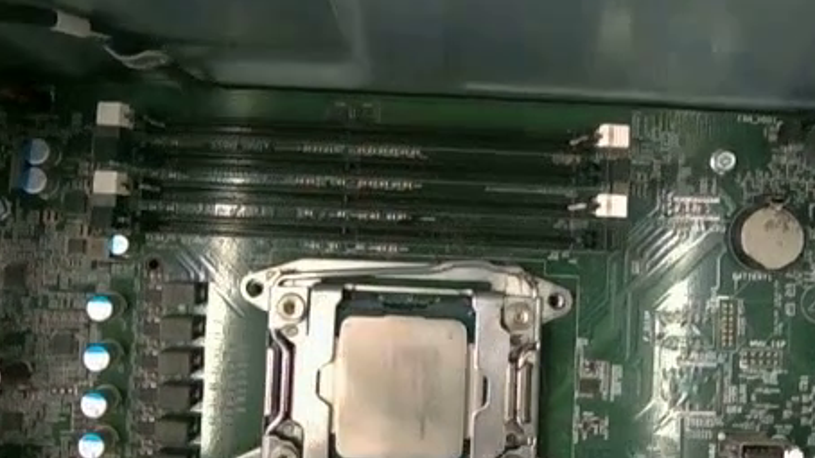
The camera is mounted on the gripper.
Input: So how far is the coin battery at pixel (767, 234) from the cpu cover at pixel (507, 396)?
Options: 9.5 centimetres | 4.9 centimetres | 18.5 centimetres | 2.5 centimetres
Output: 9.5 centimetres
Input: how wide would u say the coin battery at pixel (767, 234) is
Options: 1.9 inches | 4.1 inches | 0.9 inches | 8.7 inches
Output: 0.9 inches
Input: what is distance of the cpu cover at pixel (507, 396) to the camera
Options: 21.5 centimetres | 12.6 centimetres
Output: 21.5 centimetres
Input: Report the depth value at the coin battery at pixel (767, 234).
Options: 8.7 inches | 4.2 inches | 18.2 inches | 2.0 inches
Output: 8.7 inches
